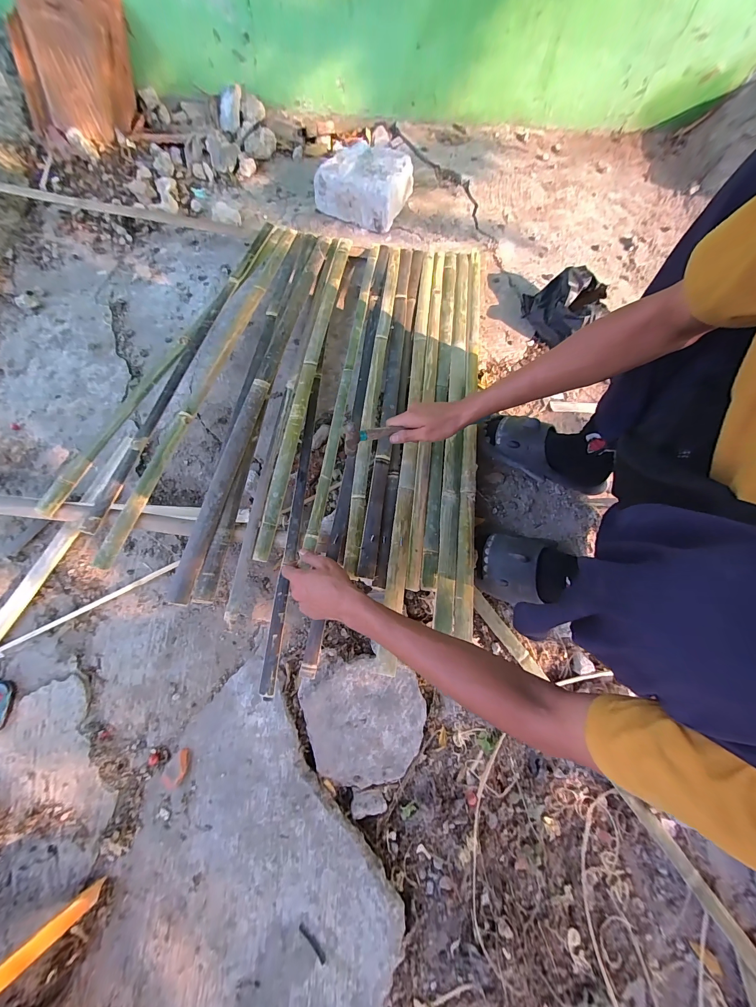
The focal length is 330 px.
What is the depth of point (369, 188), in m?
0.867
